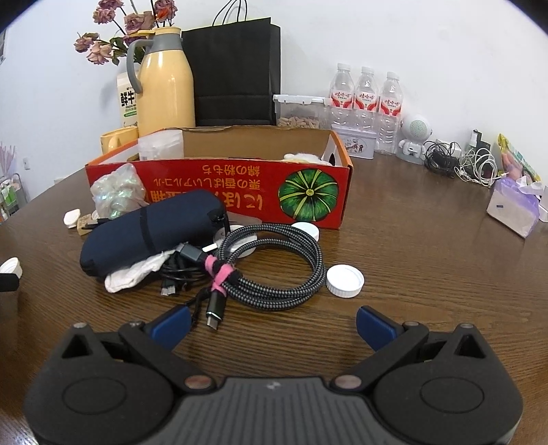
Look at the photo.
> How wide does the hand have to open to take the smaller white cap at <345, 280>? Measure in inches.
That'd be about 1.2 inches.
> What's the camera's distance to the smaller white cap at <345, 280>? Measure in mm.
Roughly 191 millimetres.
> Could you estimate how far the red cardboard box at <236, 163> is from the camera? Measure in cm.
Approximately 23.5 centimetres.
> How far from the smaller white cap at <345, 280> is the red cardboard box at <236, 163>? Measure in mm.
Approximately 147 millimetres.
